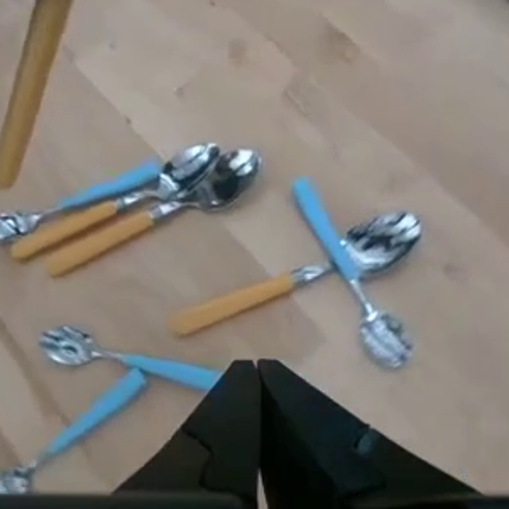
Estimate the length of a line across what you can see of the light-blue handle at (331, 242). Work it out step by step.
Actual size: about 8.7 cm
Endpoints: (297, 179), (351, 279)
Apparent size = sqrt((351 - 297)^2 + (279 - 179)^2) = 114 px
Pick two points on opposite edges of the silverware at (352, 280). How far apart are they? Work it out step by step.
Actual size: about 15.4 cm
Endpoints: (298, 182), (399, 365)
Apparent size = sqrt((399 - 298)^2 + (365 - 182)^2) = 209 px
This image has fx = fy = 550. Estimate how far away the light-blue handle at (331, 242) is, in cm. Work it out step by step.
Depth = focal length * actual size / apparent size = 550 * 8.7 / 114 = 42.0 cm
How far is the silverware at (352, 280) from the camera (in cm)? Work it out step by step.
Depth = focal length * actual size / apparent size = 550 * 15.4 / 209 = 40.5 cm
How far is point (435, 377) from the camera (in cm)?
36.9
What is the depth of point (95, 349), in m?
0.422
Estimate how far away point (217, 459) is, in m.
0.065
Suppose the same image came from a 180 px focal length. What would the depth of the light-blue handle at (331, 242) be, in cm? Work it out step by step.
Depth = focal length * actual size / apparent size = 180 * 8.7 / 114 = 13.7 cm
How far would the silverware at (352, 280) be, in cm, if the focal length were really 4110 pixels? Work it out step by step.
Depth = focal length * actual size / apparent size = 4110 * 15.4 / 209 = 302.8 cm
